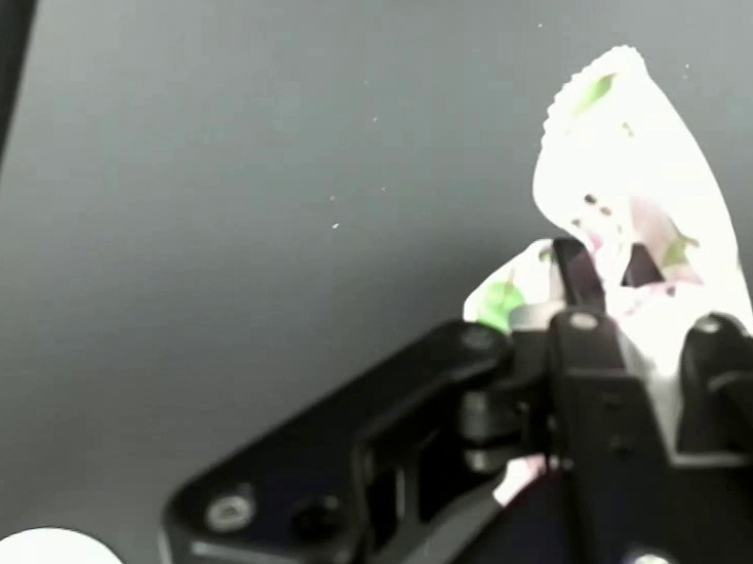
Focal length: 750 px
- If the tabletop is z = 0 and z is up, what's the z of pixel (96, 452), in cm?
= 0.0
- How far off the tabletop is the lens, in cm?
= 34.5
